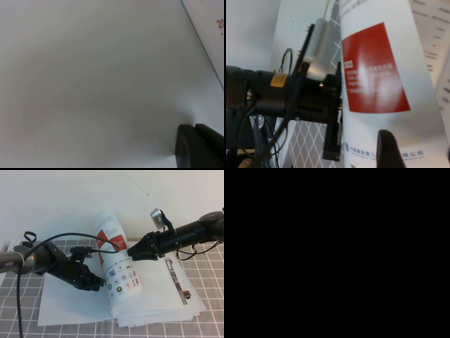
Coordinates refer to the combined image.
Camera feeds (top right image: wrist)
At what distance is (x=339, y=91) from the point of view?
247 mm

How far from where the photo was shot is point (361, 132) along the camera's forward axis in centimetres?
14.8

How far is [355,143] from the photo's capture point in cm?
15.2

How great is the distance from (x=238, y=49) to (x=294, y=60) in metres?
0.666

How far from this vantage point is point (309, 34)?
24.1 cm

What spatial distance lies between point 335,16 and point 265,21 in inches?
32.39

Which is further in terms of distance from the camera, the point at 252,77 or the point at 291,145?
the point at 291,145

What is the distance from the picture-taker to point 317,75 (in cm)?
24.1

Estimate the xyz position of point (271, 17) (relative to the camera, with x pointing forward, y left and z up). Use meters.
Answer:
(1.148, 0.355, 0.384)

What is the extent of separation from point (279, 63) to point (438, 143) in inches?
33.57

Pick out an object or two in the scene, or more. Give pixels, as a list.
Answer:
- page [376, 70]

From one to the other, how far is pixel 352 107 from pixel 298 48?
0.578 m

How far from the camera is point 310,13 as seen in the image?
617mm

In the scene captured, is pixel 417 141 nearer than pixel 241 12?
Yes

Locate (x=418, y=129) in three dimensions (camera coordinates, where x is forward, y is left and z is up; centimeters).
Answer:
(13.0, -5.0, -2.5)

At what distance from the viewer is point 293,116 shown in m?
0.239

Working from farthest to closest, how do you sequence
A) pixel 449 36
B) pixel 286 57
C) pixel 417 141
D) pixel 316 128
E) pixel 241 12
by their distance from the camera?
pixel 241 12, pixel 286 57, pixel 316 128, pixel 449 36, pixel 417 141

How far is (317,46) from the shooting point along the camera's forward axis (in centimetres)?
23.9
